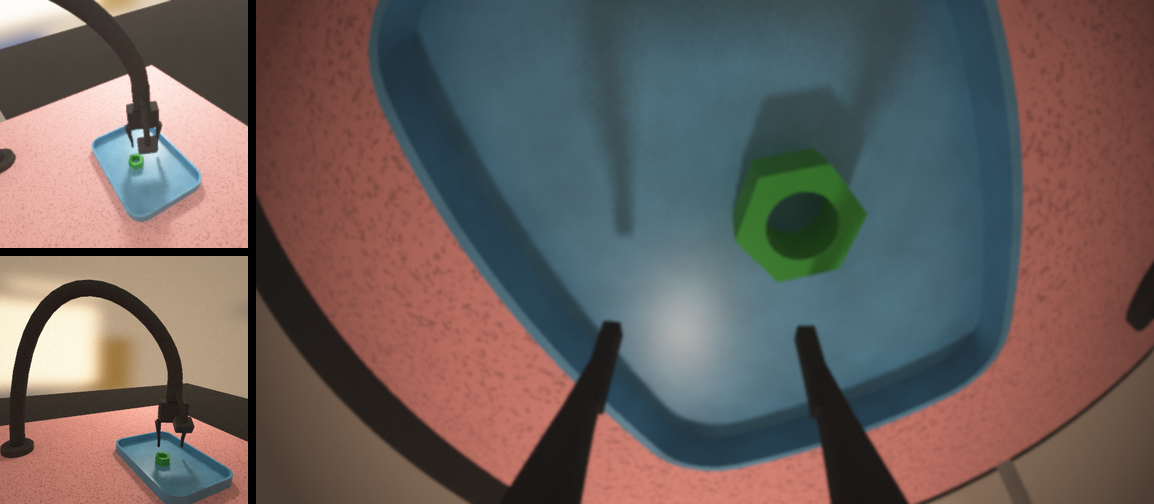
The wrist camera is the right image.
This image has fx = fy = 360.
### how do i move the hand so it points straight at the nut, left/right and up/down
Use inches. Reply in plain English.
Roughly 1.4 inches to the right and 1.0 inches up.

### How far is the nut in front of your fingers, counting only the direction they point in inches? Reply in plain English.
0.7 inches more.

